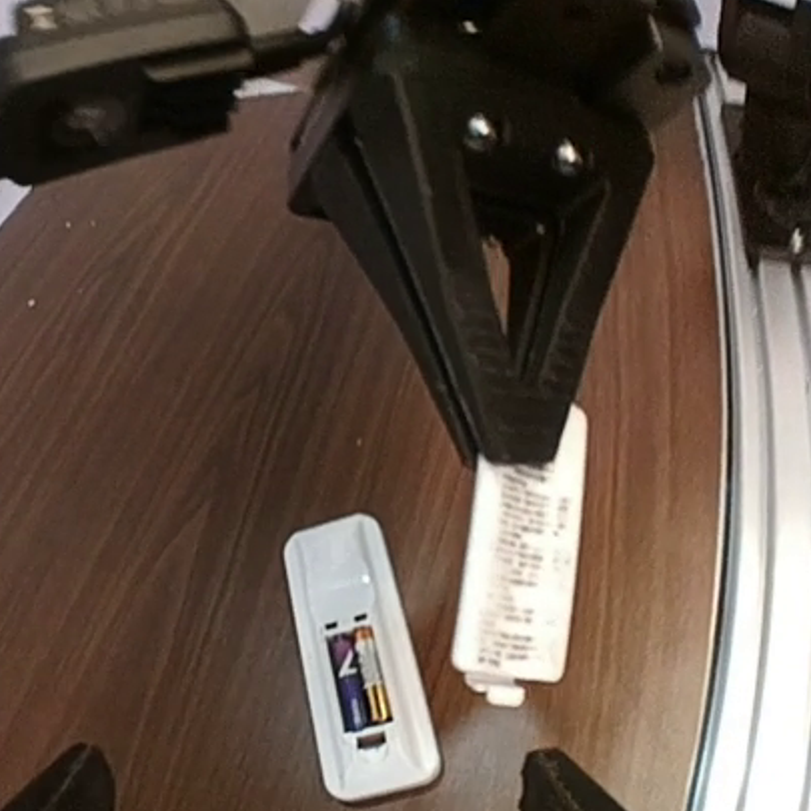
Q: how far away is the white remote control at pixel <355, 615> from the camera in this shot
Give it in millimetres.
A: 291mm
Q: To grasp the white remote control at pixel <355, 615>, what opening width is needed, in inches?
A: 1.9in
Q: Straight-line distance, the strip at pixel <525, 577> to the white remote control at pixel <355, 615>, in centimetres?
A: 18.2cm
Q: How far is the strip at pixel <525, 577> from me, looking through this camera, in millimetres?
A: 118mm
